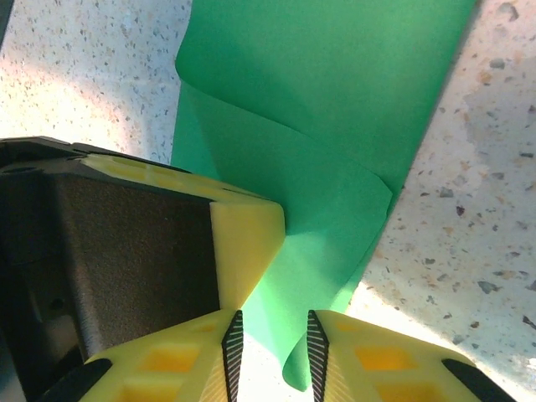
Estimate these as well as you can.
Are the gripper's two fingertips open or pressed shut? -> open, with a gap between them
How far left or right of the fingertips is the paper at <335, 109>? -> right: 18mm
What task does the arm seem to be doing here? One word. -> folding
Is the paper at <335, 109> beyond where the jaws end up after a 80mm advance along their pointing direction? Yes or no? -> no
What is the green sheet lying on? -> a speckled, light-coloured surface
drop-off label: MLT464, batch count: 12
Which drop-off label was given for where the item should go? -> MLT464
